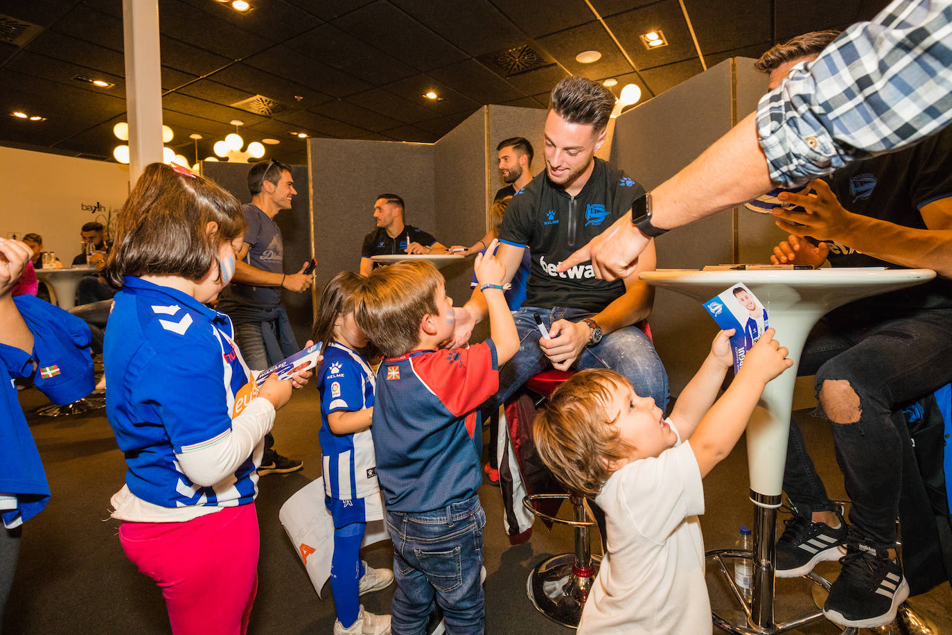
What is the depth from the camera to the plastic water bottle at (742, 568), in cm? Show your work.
Edges: (745, 525), (745, 600)
True span parallel to the image plane ≈ 22.4 cm
Span in pixels = 600 - 525 = 75 px
Focal length ≈ 510 px
Distance = focal length * true span / span in pixels = 510 * 22.4 / 75 = 152.3 cm
